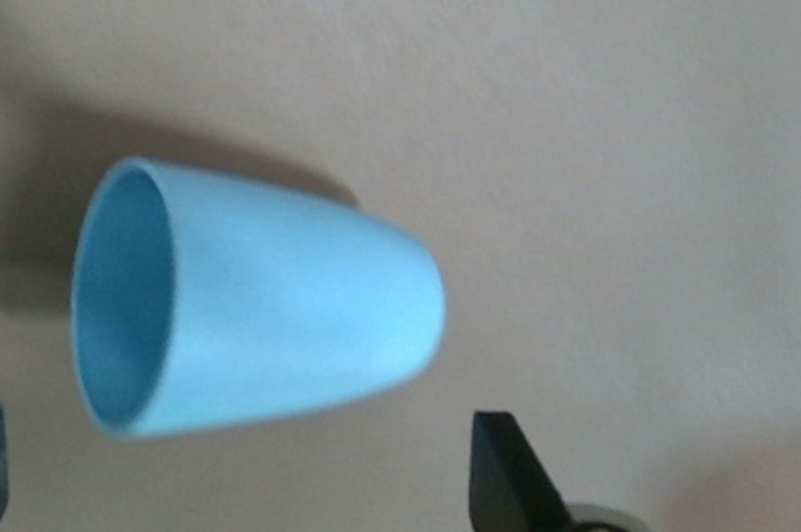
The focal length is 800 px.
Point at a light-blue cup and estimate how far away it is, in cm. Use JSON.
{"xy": [236, 301], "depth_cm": 21.0}
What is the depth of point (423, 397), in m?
0.35
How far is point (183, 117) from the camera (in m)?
0.25
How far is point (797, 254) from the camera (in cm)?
41.4
